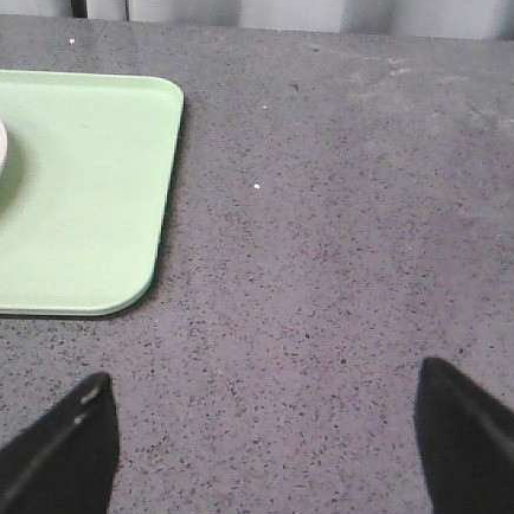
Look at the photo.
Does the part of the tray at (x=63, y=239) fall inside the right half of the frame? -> No.
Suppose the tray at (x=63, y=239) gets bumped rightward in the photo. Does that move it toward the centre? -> Yes.
